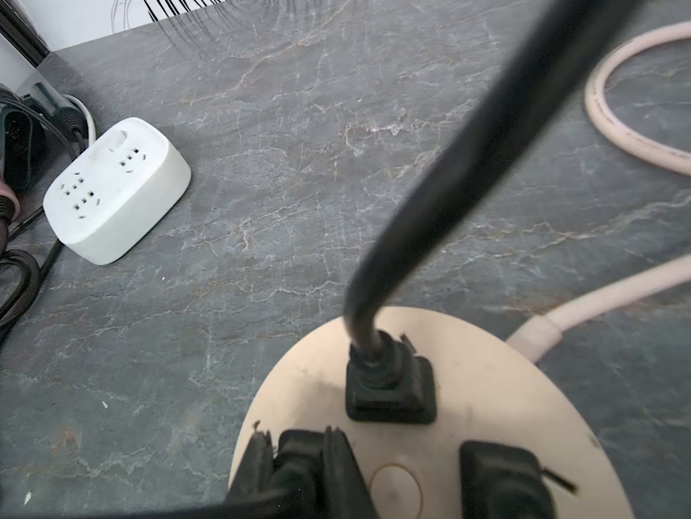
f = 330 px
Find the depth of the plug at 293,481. approx. 0.076 m
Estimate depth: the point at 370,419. approx. 0.099 m
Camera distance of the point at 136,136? approx. 0.229 m
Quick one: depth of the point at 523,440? approx. 0.096 m
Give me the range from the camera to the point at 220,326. approx. 0.171 m
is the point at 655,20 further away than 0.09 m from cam yes
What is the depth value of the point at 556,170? approx. 0.171 m
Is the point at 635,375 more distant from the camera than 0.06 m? yes
